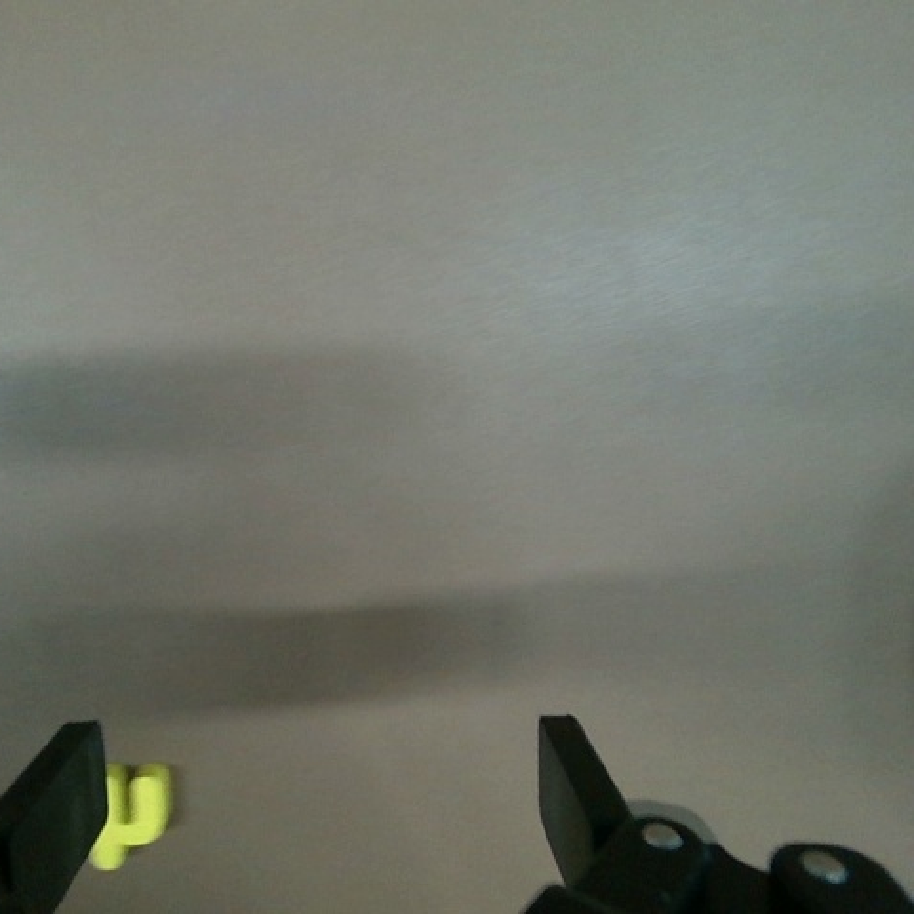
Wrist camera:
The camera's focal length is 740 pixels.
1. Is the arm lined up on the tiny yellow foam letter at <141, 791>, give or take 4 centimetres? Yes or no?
No.
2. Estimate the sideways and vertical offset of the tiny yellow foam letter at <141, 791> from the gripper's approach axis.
Left 2.5 inches and down 2.1 inches.
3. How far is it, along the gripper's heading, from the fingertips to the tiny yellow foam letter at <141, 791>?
About 2.6 inches.
